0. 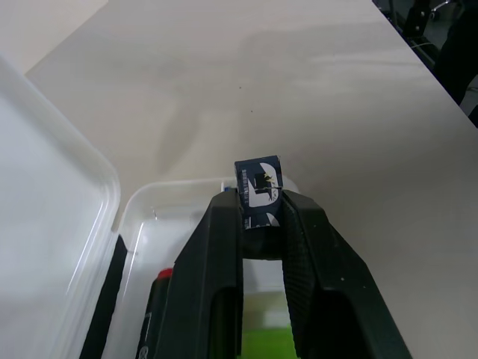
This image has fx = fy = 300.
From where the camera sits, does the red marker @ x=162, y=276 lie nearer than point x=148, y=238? Yes
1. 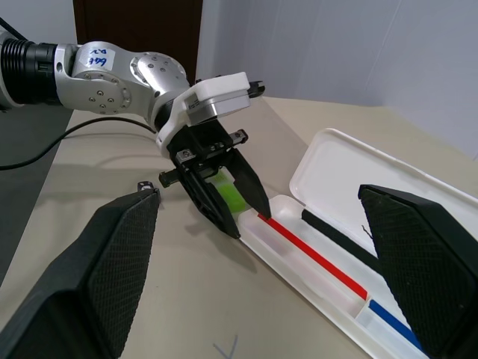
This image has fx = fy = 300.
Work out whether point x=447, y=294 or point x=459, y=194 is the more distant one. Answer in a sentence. That would be point x=459, y=194.
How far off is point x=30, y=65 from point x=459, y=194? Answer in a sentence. I'd say 405 millimetres.
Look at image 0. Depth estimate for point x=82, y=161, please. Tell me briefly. About 141 millimetres from the camera.
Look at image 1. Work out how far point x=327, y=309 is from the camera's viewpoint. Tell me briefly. 252 millimetres from the camera.
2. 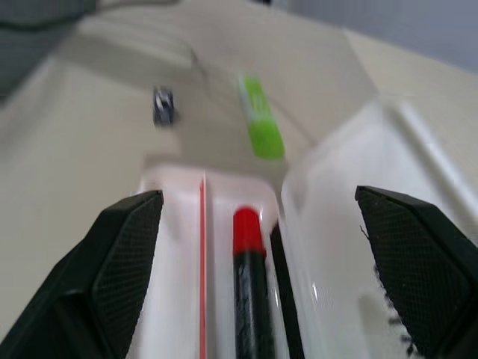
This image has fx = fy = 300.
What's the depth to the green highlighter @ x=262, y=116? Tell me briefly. Roughly 276 millimetres.
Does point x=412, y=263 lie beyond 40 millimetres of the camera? Yes
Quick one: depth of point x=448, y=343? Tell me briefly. 62 millimetres or so.
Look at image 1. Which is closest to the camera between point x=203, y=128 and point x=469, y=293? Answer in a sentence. It's point x=469, y=293.
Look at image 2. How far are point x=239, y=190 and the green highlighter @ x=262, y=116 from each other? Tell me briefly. About 93 millimetres, straight-line.
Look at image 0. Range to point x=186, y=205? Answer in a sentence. That's 167 millimetres.
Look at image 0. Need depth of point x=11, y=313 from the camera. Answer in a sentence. The camera is 95 millimetres from point x=11, y=313.
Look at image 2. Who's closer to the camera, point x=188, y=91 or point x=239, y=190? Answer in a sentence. Point x=239, y=190 is in front.
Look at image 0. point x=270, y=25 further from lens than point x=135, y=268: Yes
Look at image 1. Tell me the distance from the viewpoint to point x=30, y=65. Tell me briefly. Roughly 259 millimetres from the viewpoint.
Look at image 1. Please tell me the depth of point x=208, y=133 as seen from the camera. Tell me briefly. Maybe 263 millimetres.
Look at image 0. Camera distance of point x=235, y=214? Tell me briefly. About 78 millimetres from the camera.
